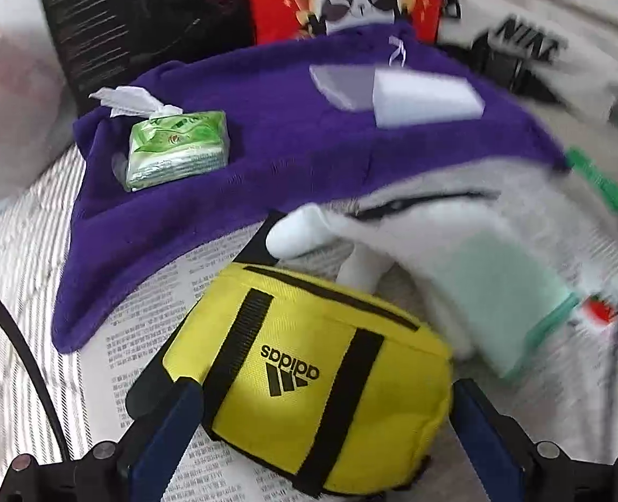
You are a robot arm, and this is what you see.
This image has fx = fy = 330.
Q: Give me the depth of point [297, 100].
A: Looks like 27.2 cm.
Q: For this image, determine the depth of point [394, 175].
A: 20.4 cm or so.
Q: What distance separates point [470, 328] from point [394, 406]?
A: Roughly 5.0 cm in a straight line.
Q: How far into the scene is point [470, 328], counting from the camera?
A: About 12.3 cm from the camera.
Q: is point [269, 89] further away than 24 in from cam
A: No
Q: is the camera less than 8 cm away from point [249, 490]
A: No
